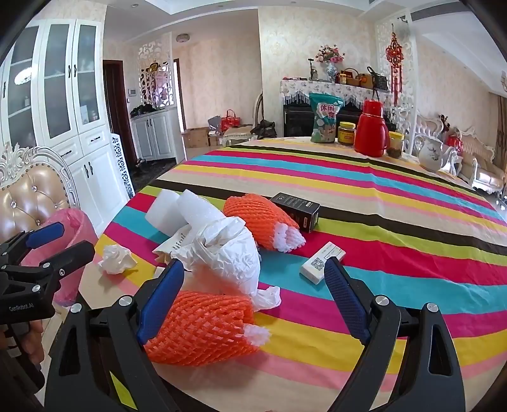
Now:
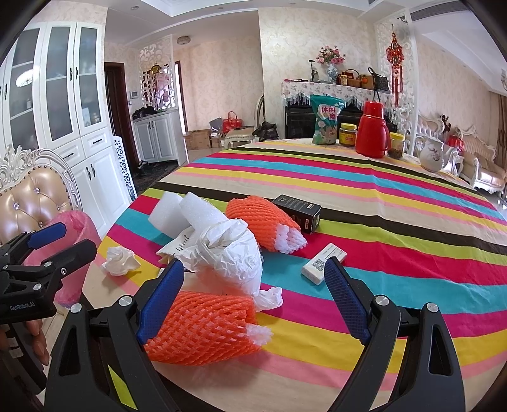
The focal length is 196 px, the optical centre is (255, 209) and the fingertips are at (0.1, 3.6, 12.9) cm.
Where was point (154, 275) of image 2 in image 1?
[152, 274]
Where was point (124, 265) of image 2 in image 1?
[121, 263]
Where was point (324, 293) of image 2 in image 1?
[323, 293]
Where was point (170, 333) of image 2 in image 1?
[166, 334]
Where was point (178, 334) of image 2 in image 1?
[175, 334]
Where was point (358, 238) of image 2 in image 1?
[357, 237]
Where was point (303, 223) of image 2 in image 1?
[302, 222]
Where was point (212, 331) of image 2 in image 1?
[209, 331]
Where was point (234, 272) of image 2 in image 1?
[231, 271]
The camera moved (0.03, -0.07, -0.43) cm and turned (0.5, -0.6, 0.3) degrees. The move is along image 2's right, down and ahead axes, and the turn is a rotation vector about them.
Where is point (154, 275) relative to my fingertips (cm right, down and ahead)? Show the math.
Same point in image 1: (152, 274)
Lens distortion: too large to triangulate
Estimated depth ≈ 26.1 cm
Right of the camera ≈ -15.5 cm
Down from the camera ≈ 10.2 cm
From the fingertips = (right, down, depth) - fingertips = (-15.5, 10.2, 26.1) - (0.1, 3.6, 12.9) = (-15.6, 6.6, 13.2) cm
If I closed now, would that point be between the fingertips? no
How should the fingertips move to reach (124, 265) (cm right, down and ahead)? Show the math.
Same point in image 1: (121, 263)
Lens distortion: too large to triangulate
Estimated depth ≈ 24.9 cm
Right of the camera ≈ -20.5 cm
Down from the camera ≈ 8.8 cm
From the fingertips = (right, down, depth) - fingertips = (-20.5, 8.8, 24.9) - (0.1, 3.6, 12.9) = (-20.6, 5.2, 12.0) cm
If I closed now, would that point be between the fingertips? no
